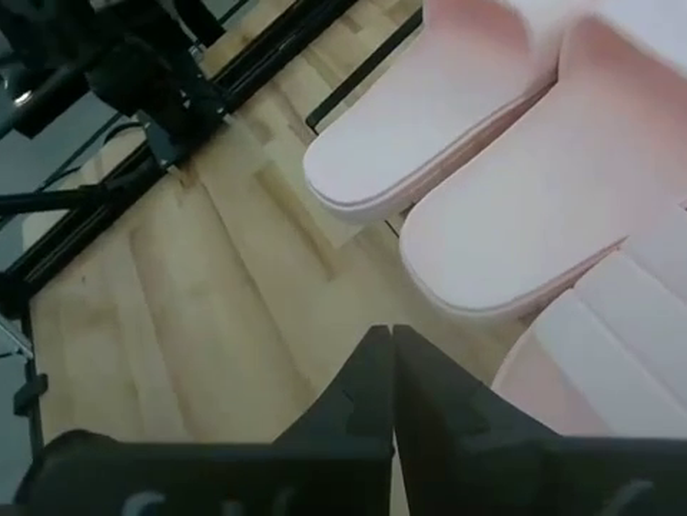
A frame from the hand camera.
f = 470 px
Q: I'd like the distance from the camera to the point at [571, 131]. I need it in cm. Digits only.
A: 22.2
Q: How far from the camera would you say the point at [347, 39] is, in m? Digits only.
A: 0.616
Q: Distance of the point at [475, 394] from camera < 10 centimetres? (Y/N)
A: Y.
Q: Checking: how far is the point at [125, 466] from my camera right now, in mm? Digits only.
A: 35
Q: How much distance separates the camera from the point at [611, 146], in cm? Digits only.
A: 20.9
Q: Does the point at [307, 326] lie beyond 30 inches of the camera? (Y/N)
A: N.
